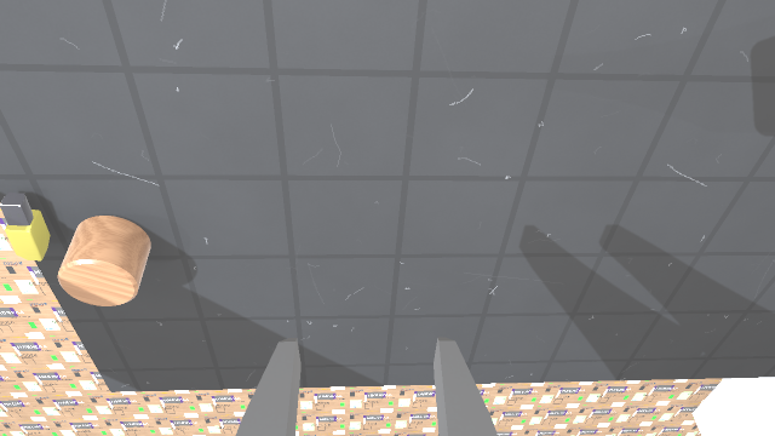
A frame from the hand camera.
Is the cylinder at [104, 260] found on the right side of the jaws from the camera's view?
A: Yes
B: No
B: No

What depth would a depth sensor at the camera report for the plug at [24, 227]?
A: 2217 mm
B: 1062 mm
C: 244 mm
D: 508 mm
C: 244 mm

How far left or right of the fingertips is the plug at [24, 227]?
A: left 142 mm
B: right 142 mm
A: left 142 mm

